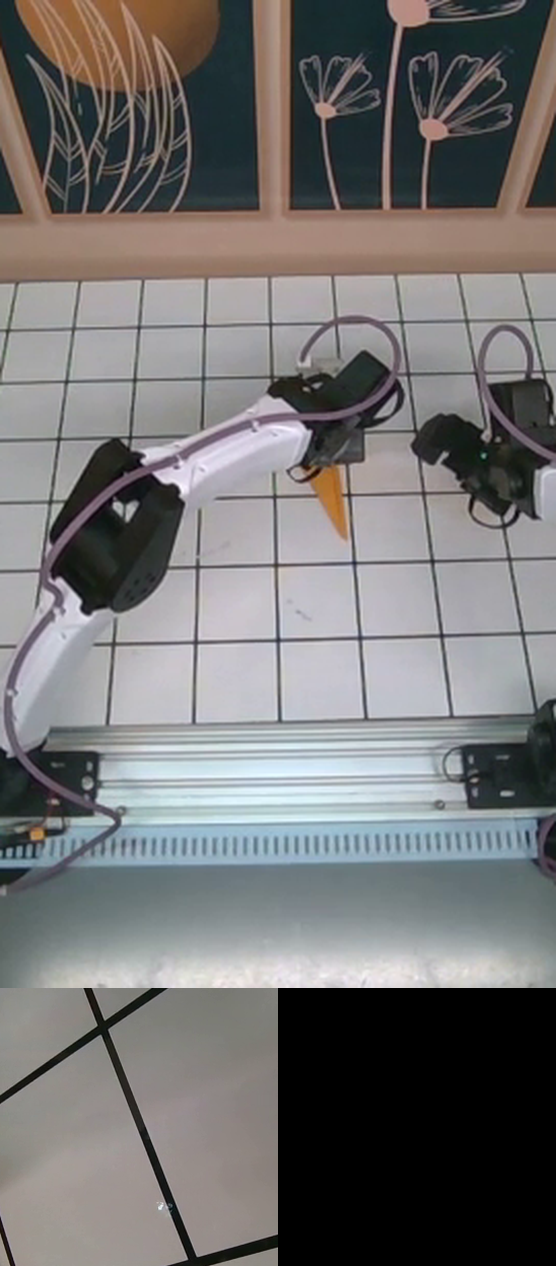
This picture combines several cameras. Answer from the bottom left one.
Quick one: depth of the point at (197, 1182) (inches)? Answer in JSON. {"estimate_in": 5.8}
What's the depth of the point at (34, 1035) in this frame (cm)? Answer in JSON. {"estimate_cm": 18.8}
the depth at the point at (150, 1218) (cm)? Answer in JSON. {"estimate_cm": 16.0}
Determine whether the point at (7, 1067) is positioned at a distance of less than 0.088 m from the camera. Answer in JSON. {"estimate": false}
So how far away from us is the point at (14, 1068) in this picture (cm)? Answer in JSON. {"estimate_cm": 19.7}
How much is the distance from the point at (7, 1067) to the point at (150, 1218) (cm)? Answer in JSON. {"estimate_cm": 10.4}
